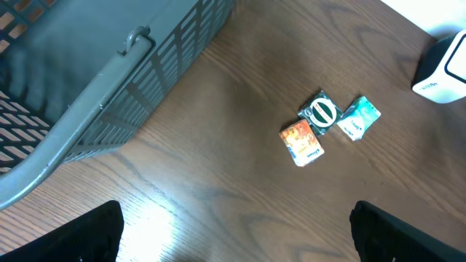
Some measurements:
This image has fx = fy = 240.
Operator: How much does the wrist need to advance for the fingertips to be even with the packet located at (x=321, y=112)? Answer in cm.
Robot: About 34.9 cm.
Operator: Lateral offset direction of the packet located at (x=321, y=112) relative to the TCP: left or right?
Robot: I'm going with right.
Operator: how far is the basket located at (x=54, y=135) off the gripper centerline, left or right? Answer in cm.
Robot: 12.6 cm to the left to line up with the basket located at (x=54, y=135).
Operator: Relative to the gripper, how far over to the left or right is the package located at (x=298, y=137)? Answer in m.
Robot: 0.116 m to the right or so.
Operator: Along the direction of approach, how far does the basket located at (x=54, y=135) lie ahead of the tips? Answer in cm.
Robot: Roughly 7.6 cm.
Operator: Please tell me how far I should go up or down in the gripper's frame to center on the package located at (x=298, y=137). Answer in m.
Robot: The gripper's vertical error to the package located at (x=298, y=137), expressed in its own frame, is 0.127 m down.
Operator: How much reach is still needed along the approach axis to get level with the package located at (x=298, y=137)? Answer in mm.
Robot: Close to 309 mm.
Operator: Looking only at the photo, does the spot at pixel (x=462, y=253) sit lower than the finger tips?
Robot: Yes.
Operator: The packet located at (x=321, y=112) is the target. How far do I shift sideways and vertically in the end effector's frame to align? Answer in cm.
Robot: The alignment correction needed for the packet located at (x=321, y=112) in gripper coordinates is 16.4 cm to the right and 9.3 cm down.
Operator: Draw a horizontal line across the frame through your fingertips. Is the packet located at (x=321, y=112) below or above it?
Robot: The packet located at (x=321, y=112) appears above the fingertips in the frame.
